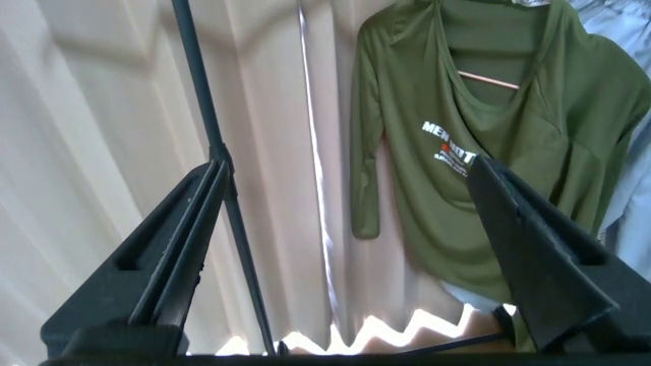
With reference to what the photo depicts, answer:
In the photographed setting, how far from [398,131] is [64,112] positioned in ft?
2.08

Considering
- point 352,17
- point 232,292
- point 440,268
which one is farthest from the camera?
point 232,292

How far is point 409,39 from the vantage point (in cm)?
55.8

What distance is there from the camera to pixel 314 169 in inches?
29.19

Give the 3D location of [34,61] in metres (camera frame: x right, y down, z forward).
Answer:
(-0.496, -0.211, 0.576)

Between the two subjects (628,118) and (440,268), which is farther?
(440,268)

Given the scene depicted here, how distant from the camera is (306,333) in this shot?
1.15m

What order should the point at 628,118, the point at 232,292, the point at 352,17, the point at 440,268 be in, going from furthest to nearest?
the point at 232,292 > the point at 440,268 > the point at 352,17 > the point at 628,118

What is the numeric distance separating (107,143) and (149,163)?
88 millimetres

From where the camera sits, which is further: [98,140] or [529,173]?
[98,140]

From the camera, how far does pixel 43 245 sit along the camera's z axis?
769 mm

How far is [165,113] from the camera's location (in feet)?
2.23

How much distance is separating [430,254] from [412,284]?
36.0 centimetres

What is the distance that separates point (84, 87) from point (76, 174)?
0.788 ft

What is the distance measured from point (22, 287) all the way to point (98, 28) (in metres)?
0.73

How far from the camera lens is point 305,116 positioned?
0.67m

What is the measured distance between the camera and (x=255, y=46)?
625 millimetres

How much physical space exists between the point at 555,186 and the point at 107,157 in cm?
79.4

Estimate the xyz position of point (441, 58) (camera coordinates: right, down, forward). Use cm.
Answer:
(19.3, -19.9, 52.9)

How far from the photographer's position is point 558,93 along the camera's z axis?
44.1cm

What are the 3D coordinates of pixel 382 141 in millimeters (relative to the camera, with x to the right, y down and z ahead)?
(133, -89, 717)

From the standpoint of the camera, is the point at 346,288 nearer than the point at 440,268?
No

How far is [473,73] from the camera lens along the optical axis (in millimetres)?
518
